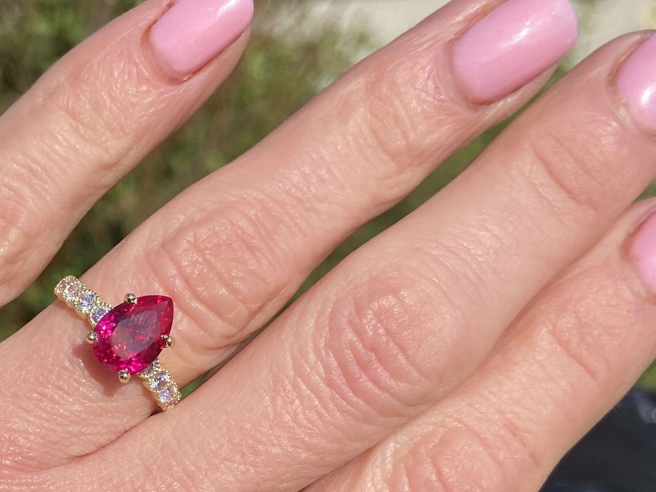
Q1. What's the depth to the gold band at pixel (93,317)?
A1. 14 centimeters

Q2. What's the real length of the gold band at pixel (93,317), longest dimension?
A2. 2 centimeters

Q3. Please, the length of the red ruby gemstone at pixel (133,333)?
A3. 1 centimeter

